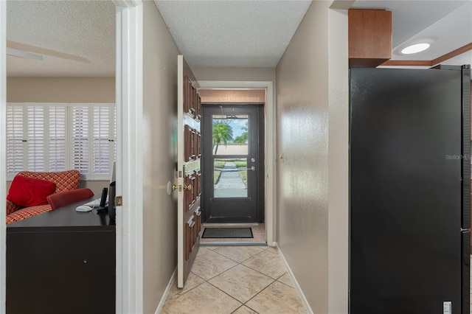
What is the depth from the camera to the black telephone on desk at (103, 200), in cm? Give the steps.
Opposite edges: (107, 188), (100, 213)
Real size across the line of sight ≈ 21.2 cm
Size in pixels = √((107 − 100)² + (213 − 188)²) = 26 px
Focal length ≈ 230 px
Distance = focal length × real size ÷ size in pixels = 230 × 21.2 ÷ 26 = 187.5 cm
